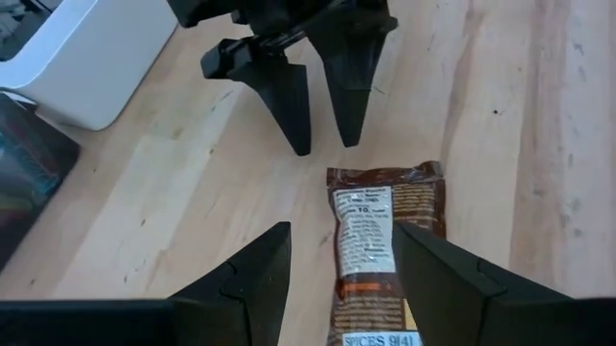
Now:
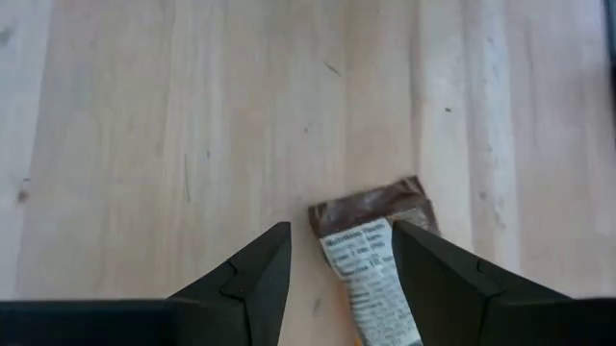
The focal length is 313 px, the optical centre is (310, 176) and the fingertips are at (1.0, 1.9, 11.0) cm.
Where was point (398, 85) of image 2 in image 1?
[438, 95]
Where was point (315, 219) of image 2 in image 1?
[331, 176]
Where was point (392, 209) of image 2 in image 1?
[398, 180]
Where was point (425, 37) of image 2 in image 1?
[478, 56]
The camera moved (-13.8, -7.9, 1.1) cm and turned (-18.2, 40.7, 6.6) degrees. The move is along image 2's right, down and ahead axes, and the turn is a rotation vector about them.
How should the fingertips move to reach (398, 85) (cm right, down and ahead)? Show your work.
Match in image 1: (438, 95)
Lens distortion: small
With the camera's turn undone = (438, 95) rotated by (18.2, -40.7, -6.6) degrees = (187, -29)
Disparity in x = 187 - 398 = -211 px
Pixels from centre = 187 - 310 = -123 px
Depth = (focal length · move right - pixels from centre · move ahead) / disparity = (313 · (-13.8) - (-123) · 1.1) / (-211) = (-4319.4 - (-135.3)) / (-211) = -4184.1 / (-211) = 19.8 cm
Right of the camera = (x - centre x) · depth / focal length = (398 - 310) · 19.8 / 313 = 5.6 cm
Down from the camera = (y - centre y) · depth / focal length = (85 - 176) · 19.8 / 313 = -5.8 cm
From the fingertips = (right, down, depth) - fingertips = (5.6, -5.8, 19.8) - (1.0, 1.9, 11.0) = (4.6, -7.7, 8.8) cm
Between the fingers? no
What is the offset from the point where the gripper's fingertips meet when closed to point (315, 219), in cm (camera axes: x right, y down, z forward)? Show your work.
Match in image 1: (331, 176)
Lens distortion: small
With the camera's turn undone = (331, 176) rotated by (18.2, -40.7, -6.6) degrees = (58, 68)
Disparity in x = 58 - 315 = -257 px
Pixels from centre = 58 - 310 = -252 px
Depth = (focal length · move right - pixels from centre · move ahead) / disparity = (313 · (-13.8) - (-252) · 1.1) / (-257) = (-4319.4 - (-277.2)) / (-257) = -4042.2 / (-257) = 15.7 cm
Right of the camera = (x - centre x) · depth / focal length = (315 - 310) · 15.7 / 313 = 0.3 cm
Down from the camera = (y - centre y) · depth / focal length = (219 - 176) · 15.7 / 313 = 2.2 cm
From the fingertips = (right, down, depth) - fingertips = (0.3, 2.2, 15.7) - (1.0, 1.9, 11.0) = (-0.7, 0.3, 4.7) cm
Between the fingers? no
